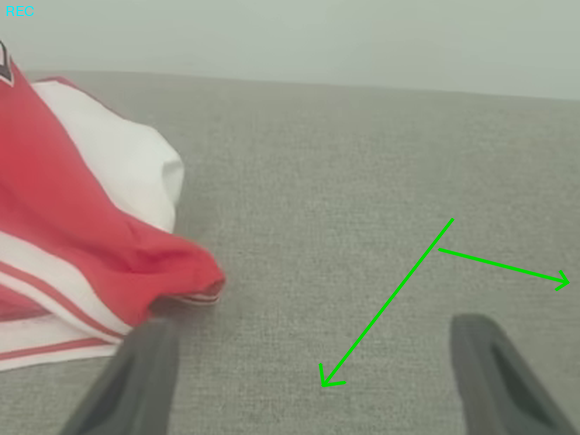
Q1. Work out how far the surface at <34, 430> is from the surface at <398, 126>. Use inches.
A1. 10.5

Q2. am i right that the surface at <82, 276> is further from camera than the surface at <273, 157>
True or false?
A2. False

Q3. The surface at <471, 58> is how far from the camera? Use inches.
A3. 26.1

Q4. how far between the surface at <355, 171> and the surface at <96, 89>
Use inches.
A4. 6.9

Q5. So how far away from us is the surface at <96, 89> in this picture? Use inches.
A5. 17.0

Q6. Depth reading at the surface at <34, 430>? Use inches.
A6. 8.5

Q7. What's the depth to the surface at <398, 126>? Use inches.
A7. 16.0

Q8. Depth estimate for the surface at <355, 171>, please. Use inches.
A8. 14.0

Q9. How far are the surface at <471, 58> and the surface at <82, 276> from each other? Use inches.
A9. 20.4

